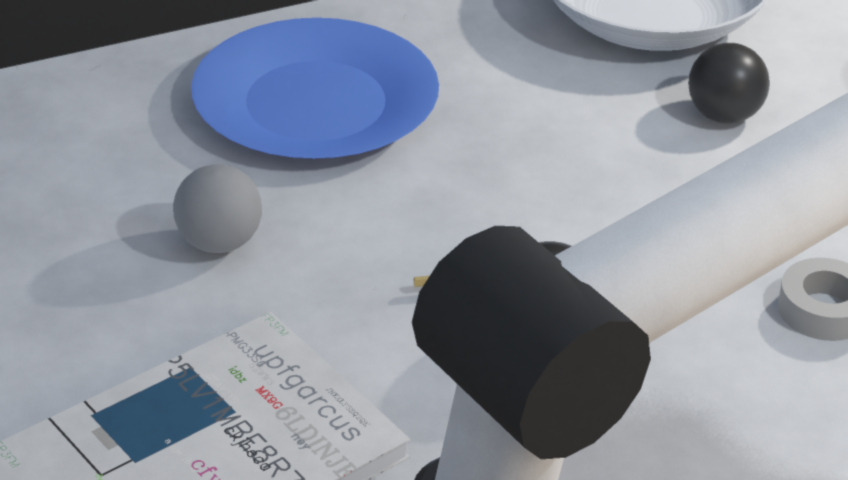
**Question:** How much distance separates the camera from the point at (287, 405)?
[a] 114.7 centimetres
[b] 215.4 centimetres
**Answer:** [a] 114.7 centimetres

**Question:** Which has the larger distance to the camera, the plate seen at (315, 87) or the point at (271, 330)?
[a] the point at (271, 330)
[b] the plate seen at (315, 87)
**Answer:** [b] the plate seen at (315, 87)

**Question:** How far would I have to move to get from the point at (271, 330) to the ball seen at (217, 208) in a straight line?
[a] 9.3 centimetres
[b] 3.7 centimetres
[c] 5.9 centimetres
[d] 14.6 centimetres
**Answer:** [a] 9.3 centimetres

